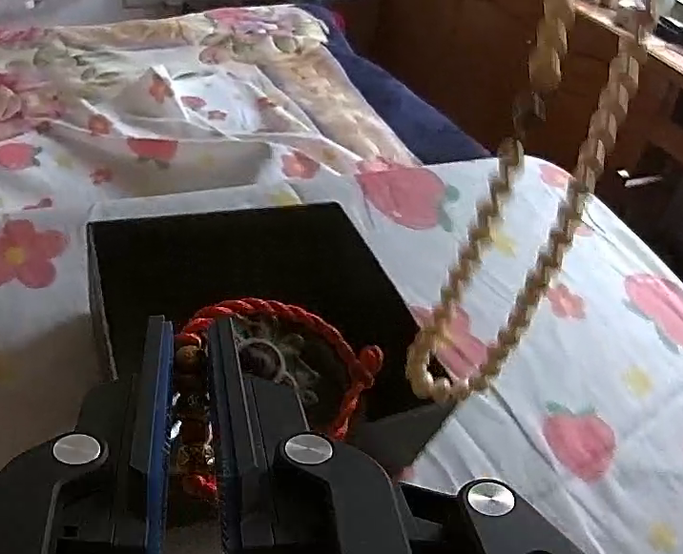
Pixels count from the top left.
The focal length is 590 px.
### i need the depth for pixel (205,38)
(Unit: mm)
approx. 1192 millimeters

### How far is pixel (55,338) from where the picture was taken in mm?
approx. 260 millimeters

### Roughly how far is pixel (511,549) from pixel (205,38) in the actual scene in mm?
approx. 1295 millimeters

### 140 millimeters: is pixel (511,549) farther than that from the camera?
no

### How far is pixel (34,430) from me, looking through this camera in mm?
approx. 223 millimeters

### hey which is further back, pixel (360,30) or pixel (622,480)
pixel (360,30)

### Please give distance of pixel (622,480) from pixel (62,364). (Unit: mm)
approx. 297 millimeters

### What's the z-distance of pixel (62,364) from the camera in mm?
approx. 251 millimeters

